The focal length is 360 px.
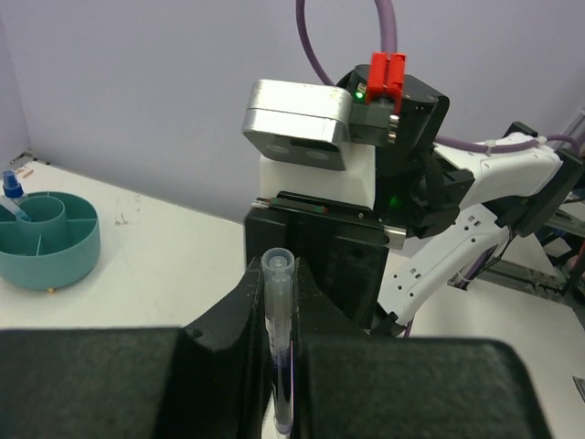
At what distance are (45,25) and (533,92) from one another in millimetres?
880

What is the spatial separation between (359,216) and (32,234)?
53.7cm

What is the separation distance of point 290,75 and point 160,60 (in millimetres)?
247

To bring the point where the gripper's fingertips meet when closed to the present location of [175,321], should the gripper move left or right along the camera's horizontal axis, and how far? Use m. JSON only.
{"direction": "left", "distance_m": 0.191}

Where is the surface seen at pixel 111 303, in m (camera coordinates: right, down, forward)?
(-0.301, 0.131, 0.571)

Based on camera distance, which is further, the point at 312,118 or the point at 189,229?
the point at 189,229

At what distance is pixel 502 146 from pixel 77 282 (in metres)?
0.64

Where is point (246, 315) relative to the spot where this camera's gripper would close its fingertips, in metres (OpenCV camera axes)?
(-0.005, -0.001, -0.059)

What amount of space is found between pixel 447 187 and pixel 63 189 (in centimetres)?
75.6

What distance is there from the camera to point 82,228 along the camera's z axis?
1.857 ft

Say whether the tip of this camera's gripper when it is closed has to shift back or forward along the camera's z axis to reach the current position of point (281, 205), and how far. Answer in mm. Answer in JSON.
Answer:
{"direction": "forward", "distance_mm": 28}

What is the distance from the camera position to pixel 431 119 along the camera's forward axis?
0.23 metres

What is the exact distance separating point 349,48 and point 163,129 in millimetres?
407

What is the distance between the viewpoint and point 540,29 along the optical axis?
543 mm

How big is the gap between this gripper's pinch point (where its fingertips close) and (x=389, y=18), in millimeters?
124

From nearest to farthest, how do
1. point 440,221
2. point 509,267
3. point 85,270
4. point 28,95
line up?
point 440,221 → point 85,270 → point 28,95 → point 509,267

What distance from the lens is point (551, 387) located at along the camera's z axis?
32 millimetres

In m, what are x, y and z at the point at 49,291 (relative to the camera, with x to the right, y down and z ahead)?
(-0.390, 0.108, 0.554)

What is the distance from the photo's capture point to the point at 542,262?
1.01 meters

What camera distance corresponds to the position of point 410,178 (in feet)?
0.88

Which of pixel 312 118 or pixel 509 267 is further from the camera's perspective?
pixel 509 267

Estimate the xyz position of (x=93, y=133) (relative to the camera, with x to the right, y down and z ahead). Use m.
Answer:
(-0.448, -0.193, 0.773)

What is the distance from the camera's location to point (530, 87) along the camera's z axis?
1.941ft

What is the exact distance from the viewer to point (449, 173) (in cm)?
29.7

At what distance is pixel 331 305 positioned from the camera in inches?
3.72

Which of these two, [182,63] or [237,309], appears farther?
[182,63]

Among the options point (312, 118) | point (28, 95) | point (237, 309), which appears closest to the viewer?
point (237, 309)
